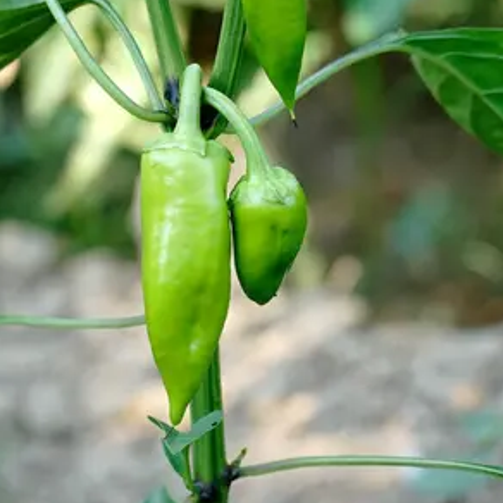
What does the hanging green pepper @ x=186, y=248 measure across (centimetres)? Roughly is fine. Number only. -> 3
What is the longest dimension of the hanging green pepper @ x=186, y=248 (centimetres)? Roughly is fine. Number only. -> 11
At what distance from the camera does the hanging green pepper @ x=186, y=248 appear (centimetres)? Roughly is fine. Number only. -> 67
